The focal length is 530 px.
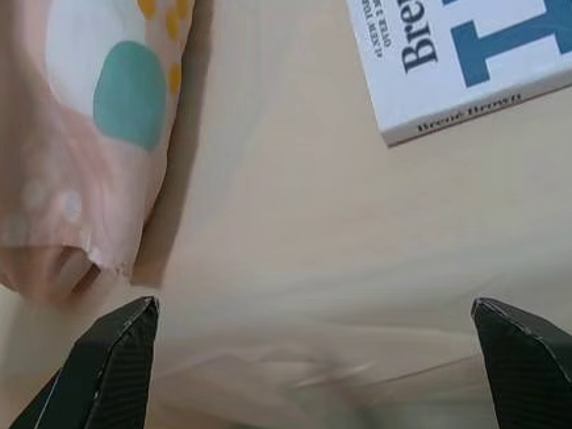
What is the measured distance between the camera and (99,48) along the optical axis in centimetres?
24.8

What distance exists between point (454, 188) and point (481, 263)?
30 millimetres

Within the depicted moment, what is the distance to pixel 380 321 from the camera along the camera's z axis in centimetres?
21.2

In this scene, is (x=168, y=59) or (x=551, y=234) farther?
(x=168, y=59)

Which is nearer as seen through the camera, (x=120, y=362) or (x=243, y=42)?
(x=120, y=362)

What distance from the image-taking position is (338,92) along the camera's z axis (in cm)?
24.8

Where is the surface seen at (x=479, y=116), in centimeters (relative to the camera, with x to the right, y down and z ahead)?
(7.4, -3.7, 20.9)

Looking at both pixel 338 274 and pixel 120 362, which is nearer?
pixel 120 362

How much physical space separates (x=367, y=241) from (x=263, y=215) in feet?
0.172

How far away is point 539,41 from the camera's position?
0.195 m

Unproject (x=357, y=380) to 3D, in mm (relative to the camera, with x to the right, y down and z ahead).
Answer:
(32, 74, 234)

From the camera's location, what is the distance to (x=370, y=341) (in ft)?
0.714

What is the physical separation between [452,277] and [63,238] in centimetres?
18.3

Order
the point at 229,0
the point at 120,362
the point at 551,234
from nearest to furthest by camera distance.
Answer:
the point at 120,362
the point at 551,234
the point at 229,0

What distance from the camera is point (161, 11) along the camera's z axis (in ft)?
0.885

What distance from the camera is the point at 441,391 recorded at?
0.748 ft

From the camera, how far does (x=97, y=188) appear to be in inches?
9.74

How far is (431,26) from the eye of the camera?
0.694 feet

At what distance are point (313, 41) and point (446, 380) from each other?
17.1cm

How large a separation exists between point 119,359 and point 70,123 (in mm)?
191

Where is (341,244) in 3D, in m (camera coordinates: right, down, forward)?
(0.023, 0.012, 0.218)

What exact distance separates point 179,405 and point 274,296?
95 mm

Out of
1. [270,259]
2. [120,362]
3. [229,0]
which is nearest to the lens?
[120,362]
